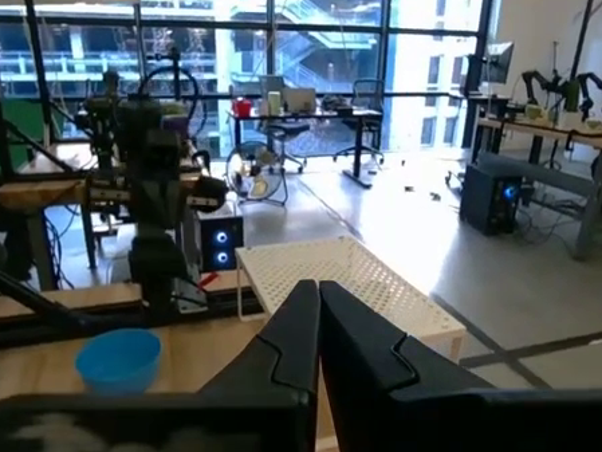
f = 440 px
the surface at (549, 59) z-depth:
4.531 m
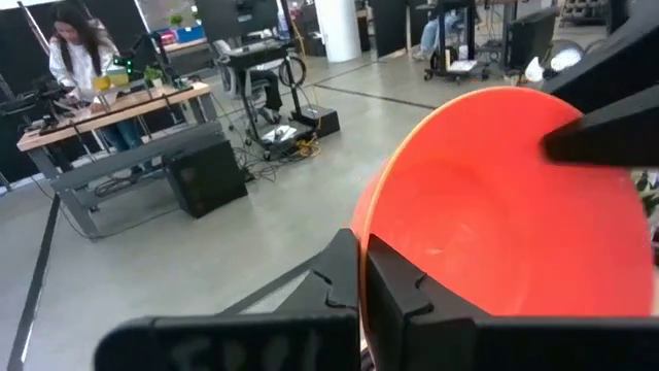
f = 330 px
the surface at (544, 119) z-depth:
0.131 m
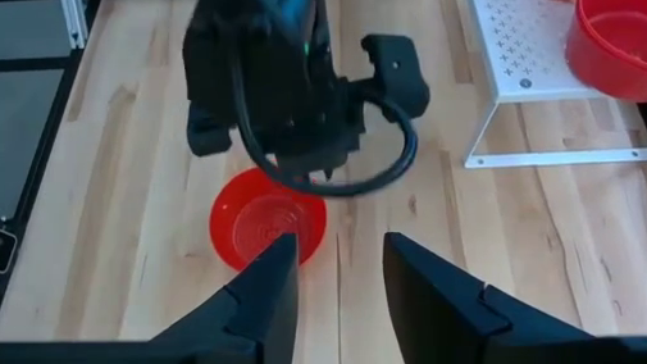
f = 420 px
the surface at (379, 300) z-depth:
0.421 m
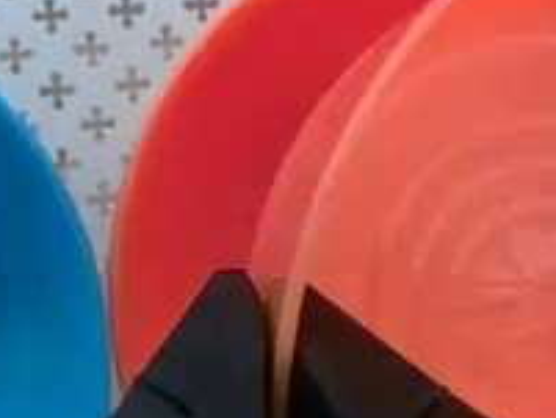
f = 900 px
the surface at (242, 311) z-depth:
0.094 m
